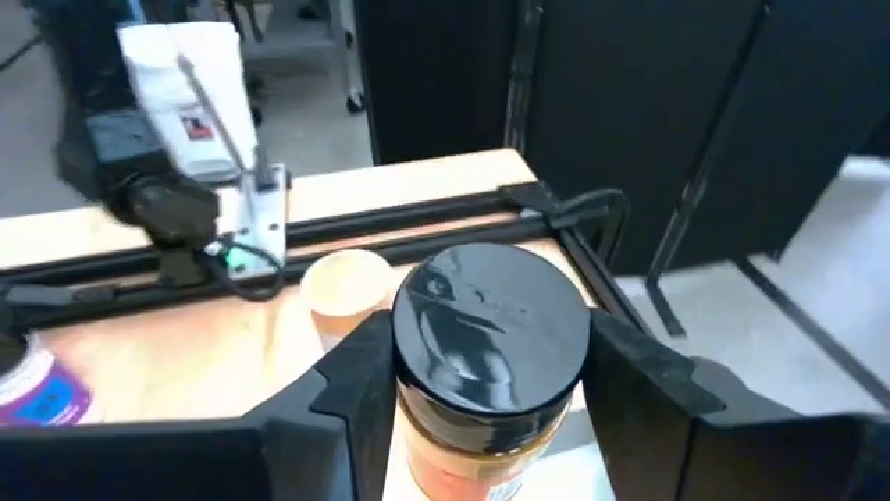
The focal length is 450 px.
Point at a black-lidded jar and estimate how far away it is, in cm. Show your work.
Position in the image: (490, 308)
Opposite edges: (398, 372), (580, 372)
Size in the image = 580 - 398 = 182 px
Real size ≈ 3.7 cm
Depth = focal length × real size / size in the image = 450 × 3.7 / 182 = 9.1 cm
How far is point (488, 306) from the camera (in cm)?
10.0
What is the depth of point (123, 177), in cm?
32.0
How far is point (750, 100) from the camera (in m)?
1.207
